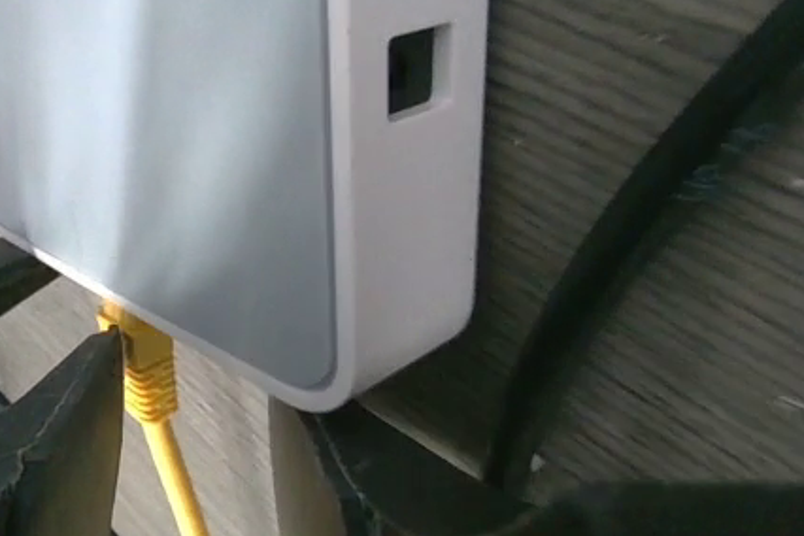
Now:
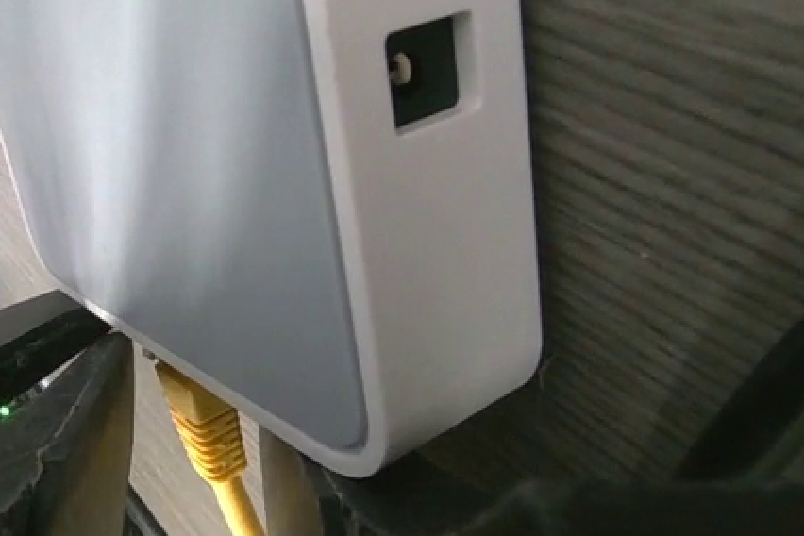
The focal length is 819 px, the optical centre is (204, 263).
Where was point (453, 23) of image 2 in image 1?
moved
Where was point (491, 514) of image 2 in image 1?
on the gripper
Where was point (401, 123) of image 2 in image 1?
moved
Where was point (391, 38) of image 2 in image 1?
moved
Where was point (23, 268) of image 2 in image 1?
out of view
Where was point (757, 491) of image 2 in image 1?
on the gripper
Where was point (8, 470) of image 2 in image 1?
on the gripper
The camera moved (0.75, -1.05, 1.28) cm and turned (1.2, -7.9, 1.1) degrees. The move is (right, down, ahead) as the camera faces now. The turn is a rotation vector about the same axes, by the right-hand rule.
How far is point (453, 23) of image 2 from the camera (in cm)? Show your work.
In image 1: it moved, so can't triangulate
Estimated depth: about 7.1 cm
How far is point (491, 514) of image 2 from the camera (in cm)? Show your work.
In image 1: it moves with the camera, so can't triangulate
Estimated depth: about 4.0 cm
